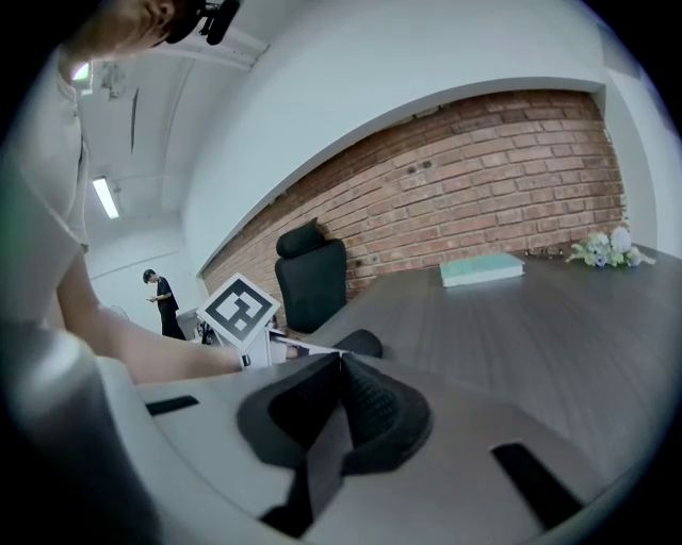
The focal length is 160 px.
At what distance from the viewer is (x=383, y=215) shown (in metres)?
0.723

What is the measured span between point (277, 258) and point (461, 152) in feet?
4.295

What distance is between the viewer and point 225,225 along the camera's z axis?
4.370 ft

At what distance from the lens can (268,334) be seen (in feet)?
0.497

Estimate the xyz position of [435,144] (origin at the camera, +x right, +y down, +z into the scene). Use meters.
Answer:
(0.389, -0.543, 0.509)

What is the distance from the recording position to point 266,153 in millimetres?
812

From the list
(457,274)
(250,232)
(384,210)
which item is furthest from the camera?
(250,232)

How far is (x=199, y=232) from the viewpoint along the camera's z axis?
1890 mm

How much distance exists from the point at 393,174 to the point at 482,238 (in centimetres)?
47.4

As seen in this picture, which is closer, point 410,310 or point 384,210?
point 410,310

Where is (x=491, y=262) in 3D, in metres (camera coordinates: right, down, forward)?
(0.472, -0.035, 0.399)

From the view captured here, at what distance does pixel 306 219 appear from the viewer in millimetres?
967

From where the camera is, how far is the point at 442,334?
259 mm

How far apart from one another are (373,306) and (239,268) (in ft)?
5.806

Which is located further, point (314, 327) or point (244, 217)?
point (244, 217)

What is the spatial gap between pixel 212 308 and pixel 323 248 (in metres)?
0.715

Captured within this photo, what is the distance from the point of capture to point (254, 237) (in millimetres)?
1334

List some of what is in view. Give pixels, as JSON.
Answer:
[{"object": "case", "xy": [357, 344]}]
